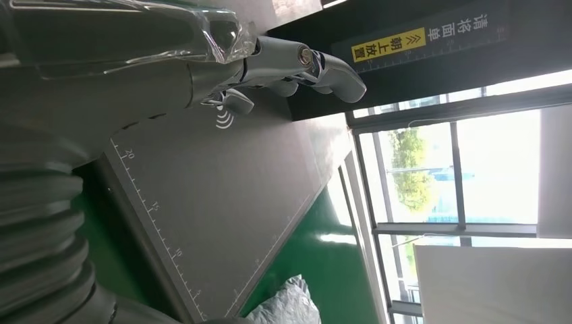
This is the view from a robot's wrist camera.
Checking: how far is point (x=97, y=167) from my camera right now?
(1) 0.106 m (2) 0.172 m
2
